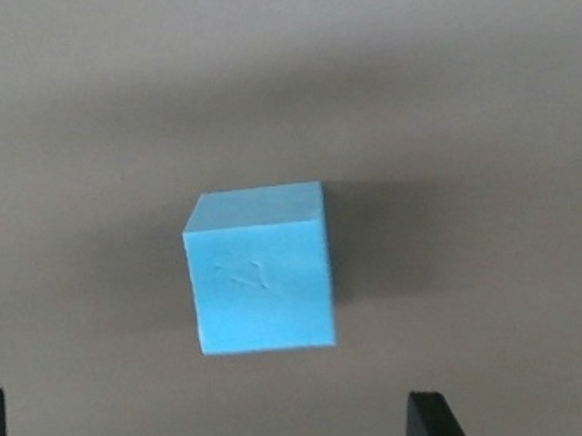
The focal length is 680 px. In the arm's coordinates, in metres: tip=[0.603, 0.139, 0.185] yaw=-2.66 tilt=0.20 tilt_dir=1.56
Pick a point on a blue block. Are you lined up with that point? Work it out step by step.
Blue block: at (262, 269)
Where the gripper would land: (268, 168)
Offset right in the picture ~ 0.002 m
Offset up in the picture ~ -0.029 m
Picture right, in the arm's axes = (cos(yaw), sin(yaw)) = (cos(-2.66), sin(-2.66)) = (-0.886, -0.463)
Picture up, in the arm's axes = (-sin(yaw), cos(yaw)) = (0.463, -0.886)
Move = offset right * picture right + offset up * picture up = 0.002 * (-0.886, -0.463) + (-0.029) * (0.463, -0.886) = (-0.015, 0.025) m
Goal = tip + move = (0.603, 0.139) + (-0.015, 0.025) = (0.588, 0.164) m
Distance to move = sqrt((-0.015)**2 + 0.025**2) = 0.029 m
Lined up (within 0.02 m)? 0.029 >= 0.02, so no
